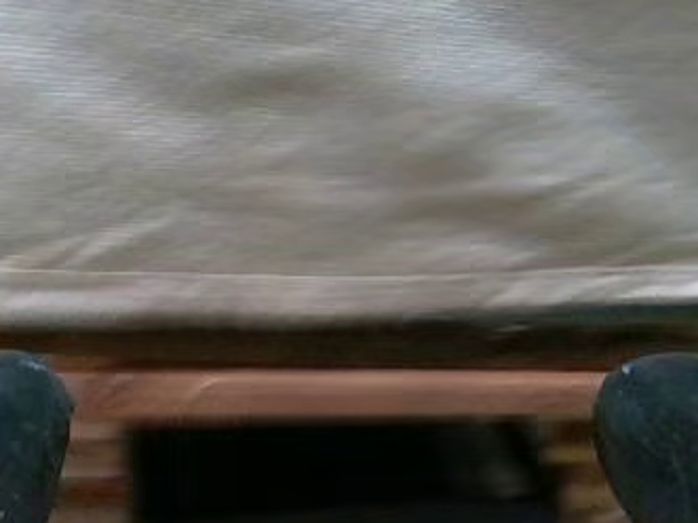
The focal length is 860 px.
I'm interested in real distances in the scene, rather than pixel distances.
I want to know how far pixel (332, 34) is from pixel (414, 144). 45 millimeters.
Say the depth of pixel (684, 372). 92 millimeters.
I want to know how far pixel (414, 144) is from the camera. 282 millimeters.
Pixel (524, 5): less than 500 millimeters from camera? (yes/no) Yes.
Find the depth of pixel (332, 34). 261 millimeters.
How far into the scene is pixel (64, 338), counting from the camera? 294 millimeters.
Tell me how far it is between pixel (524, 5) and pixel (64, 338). 186 millimeters.
